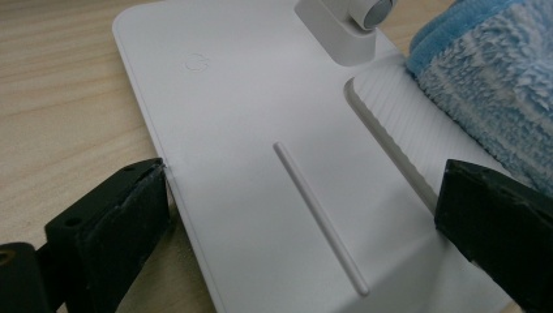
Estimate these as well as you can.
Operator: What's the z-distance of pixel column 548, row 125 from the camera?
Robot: 9.7 cm.
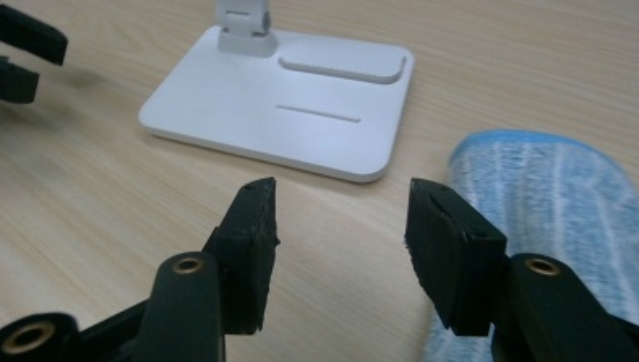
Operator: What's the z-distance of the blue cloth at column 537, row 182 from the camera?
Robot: 16.3 cm.
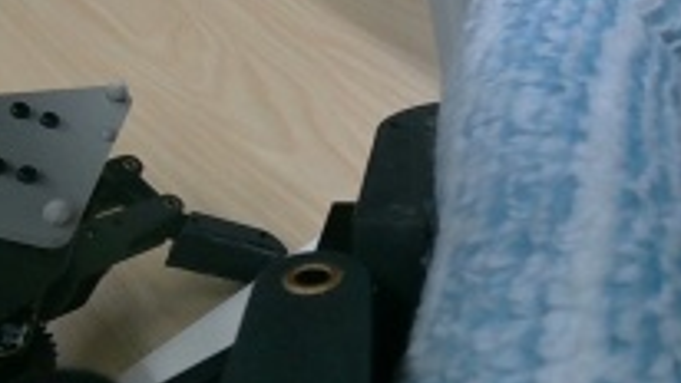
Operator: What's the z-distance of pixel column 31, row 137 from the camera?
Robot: 19.2 cm.
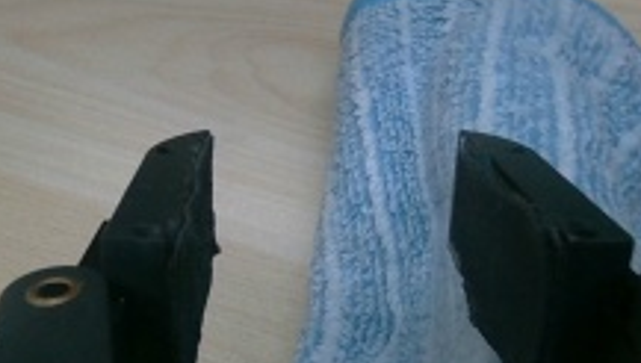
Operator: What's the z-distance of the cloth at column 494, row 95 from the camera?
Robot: 13.6 cm.
